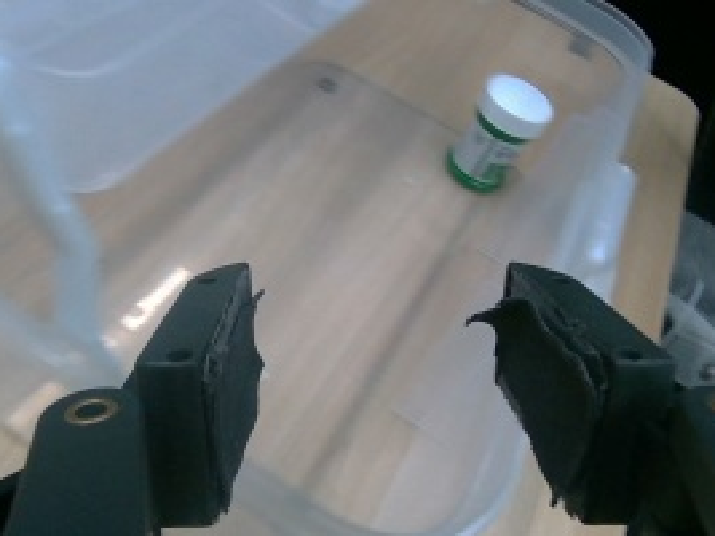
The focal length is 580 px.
> Determine whether the white cap is wider than 0.06 m.
No.
> Looking at this photo, what's the depth of the white cap in m?
0.312
